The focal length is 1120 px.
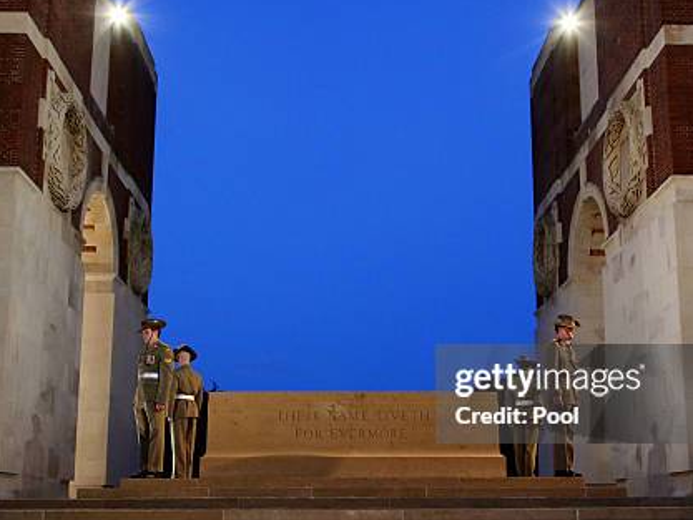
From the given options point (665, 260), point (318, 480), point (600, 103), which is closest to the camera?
point (318, 480)

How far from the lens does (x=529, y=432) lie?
1614cm

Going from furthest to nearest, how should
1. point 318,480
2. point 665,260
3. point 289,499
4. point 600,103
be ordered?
point 600,103, point 665,260, point 318,480, point 289,499

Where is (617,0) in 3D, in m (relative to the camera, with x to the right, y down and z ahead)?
(4.89, -4.68, 20.22)

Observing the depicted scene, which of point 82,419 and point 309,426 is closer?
point 309,426

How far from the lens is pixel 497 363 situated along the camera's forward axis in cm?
1856

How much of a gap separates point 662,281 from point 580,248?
6.37 m

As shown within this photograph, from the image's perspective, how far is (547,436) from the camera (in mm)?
18302

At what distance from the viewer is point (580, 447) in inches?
908

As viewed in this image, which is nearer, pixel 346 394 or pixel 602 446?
pixel 346 394

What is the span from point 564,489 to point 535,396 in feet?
7.25

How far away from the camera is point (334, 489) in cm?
1376

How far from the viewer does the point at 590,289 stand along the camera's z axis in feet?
76.9

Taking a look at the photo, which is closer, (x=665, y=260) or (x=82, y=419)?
(x=665, y=260)

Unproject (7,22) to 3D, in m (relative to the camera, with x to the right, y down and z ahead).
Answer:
(-5.08, -3.56, 16.77)

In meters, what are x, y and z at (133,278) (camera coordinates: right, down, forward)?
(-4.78, 0.41, 25.06)

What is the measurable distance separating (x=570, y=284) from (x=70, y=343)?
10.6m

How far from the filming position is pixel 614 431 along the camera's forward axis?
20.3 m

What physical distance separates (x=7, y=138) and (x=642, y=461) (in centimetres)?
1105

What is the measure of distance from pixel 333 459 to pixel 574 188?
411 inches

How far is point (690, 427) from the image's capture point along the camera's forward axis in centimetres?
1590

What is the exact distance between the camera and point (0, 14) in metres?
16.8

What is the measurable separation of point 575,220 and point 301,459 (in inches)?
394
